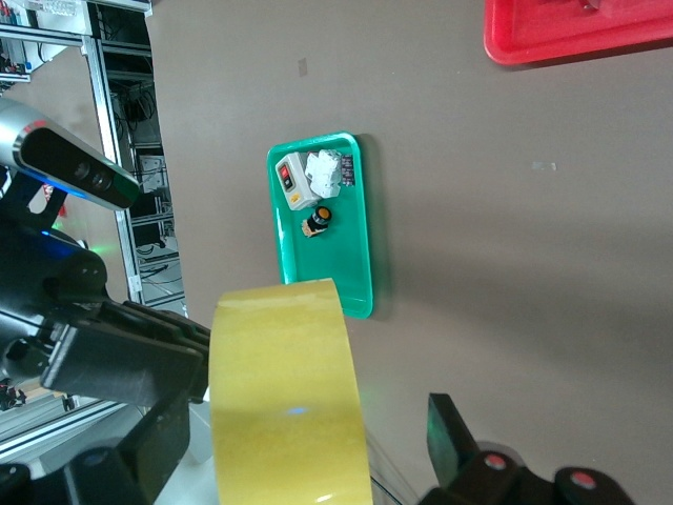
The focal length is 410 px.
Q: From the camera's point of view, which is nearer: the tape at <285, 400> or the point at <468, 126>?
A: The tape at <285, 400>.
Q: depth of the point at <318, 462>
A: 149 mm.
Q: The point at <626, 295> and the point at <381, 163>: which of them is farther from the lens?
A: The point at <381, 163>.
